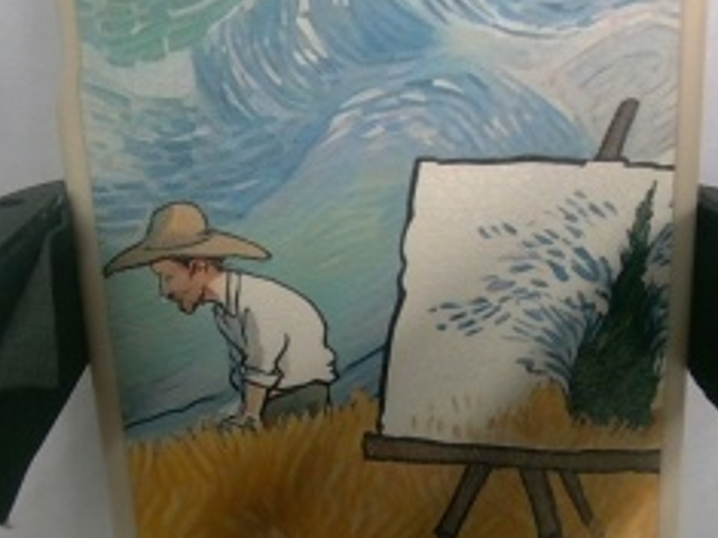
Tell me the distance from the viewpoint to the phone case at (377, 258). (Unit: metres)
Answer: Roughly 0.078m from the viewpoint.
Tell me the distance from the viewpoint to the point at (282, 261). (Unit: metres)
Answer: Roughly 0.077m from the viewpoint.
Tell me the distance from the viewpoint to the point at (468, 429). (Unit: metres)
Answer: Roughly 0.081m from the viewpoint.
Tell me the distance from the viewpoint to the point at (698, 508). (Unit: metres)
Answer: Roughly 0.106m from the viewpoint.
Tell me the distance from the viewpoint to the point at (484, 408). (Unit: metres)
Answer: Roughly 0.081m from the viewpoint.
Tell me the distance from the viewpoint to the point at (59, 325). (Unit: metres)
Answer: Roughly 0.077m from the viewpoint.
